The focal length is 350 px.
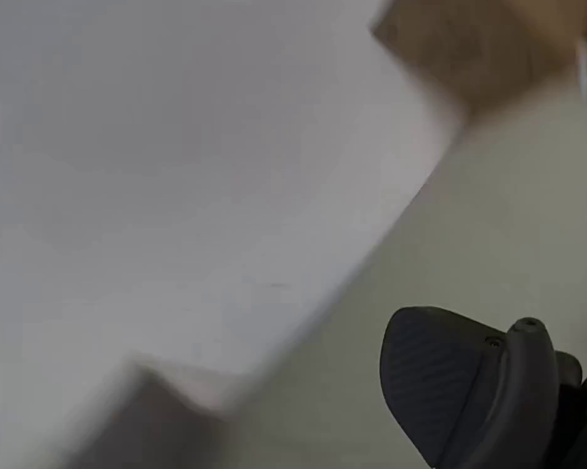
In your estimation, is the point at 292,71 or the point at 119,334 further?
the point at 119,334

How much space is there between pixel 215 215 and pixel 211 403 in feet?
2.358

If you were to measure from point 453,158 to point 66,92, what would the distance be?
1.377 metres

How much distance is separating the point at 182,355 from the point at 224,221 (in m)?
0.577

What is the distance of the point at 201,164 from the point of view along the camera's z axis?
46.98 inches

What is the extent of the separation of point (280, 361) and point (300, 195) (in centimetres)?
63.4

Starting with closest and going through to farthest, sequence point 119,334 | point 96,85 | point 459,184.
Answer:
point 459,184, point 96,85, point 119,334

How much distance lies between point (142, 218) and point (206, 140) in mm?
376

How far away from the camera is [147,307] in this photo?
1293 mm

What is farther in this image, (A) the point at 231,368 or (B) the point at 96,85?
(A) the point at 231,368

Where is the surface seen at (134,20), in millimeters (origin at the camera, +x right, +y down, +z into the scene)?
(-558, -785, 1030)

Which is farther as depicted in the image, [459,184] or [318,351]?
[318,351]

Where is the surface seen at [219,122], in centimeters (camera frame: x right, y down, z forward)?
(-24.9, -38.7, 116.4)

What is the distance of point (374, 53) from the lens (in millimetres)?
1136

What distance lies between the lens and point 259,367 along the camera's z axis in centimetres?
134.3

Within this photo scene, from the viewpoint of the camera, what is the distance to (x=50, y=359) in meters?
1.288

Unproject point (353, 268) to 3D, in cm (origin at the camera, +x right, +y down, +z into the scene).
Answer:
(21.3, 12.1, 126.6)

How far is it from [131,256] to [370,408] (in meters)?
0.988

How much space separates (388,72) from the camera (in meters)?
1.153

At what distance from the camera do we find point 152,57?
1075 millimetres

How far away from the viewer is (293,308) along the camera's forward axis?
1295mm

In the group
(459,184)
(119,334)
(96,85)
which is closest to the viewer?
(459,184)

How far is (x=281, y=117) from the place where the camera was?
3.858 feet
